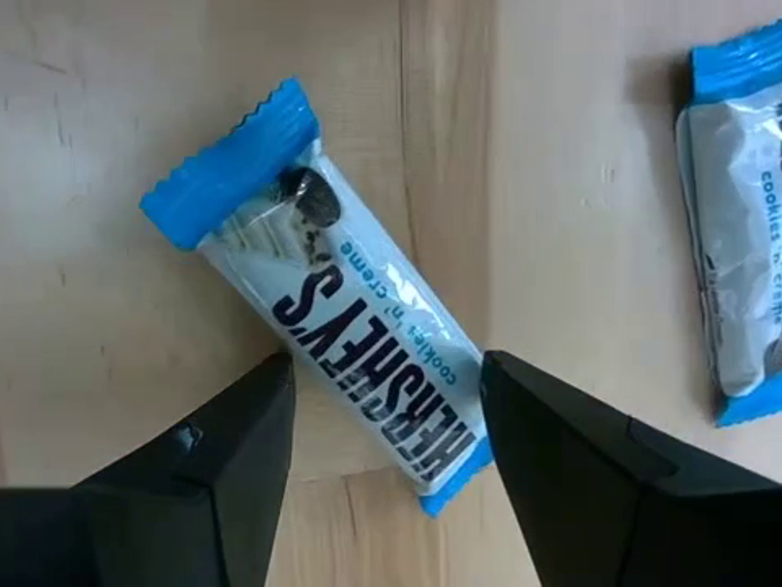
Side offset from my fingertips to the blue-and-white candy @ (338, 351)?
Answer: left by 0.5 inches
